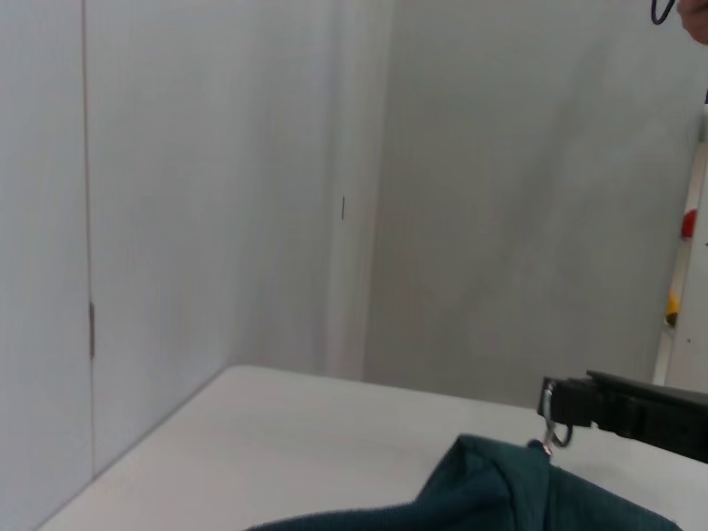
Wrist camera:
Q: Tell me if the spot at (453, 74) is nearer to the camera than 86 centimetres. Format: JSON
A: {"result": false}
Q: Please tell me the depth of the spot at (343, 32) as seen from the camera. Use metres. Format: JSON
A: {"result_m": 1.070}
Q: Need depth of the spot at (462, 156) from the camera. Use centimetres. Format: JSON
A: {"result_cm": 158.6}
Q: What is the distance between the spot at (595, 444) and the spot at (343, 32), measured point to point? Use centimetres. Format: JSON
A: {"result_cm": 72.1}
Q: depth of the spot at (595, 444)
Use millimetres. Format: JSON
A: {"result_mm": 676}
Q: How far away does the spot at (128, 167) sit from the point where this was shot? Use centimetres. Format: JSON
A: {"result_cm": 52.3}
